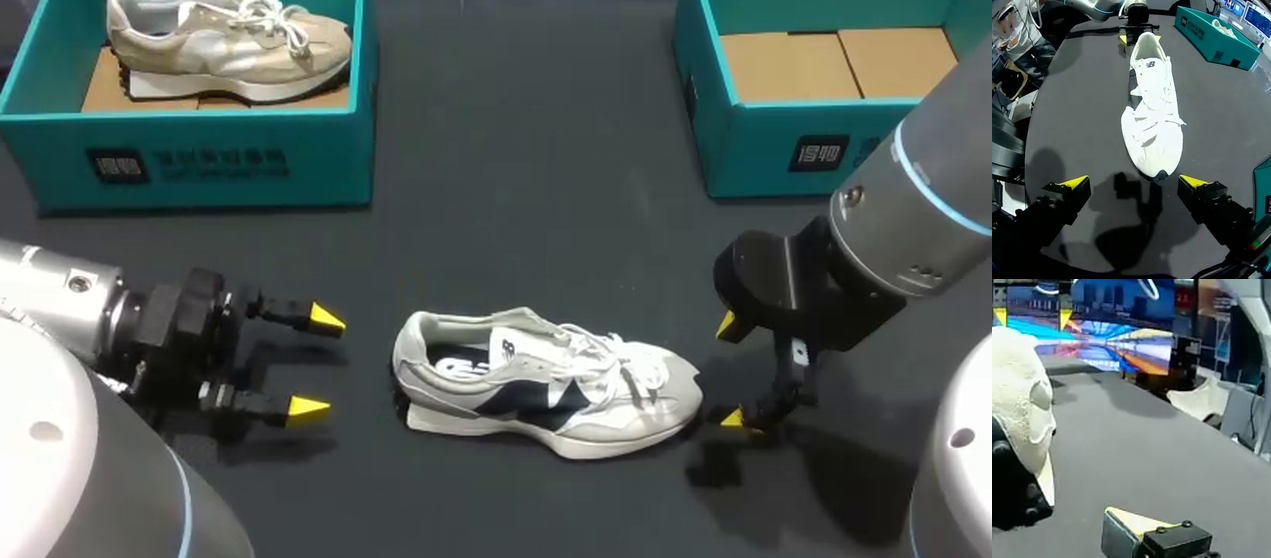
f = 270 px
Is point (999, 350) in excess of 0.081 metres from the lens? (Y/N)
Y

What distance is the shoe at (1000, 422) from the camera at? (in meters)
Around 0.135 metres

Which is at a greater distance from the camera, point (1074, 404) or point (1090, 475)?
Point (1074, 404)

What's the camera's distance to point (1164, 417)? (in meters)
Around 0.474 metres

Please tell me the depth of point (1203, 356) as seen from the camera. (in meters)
Around 5.095 metres

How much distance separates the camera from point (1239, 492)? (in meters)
Around 0.270 metres

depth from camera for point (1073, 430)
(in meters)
Around 0.345 metres

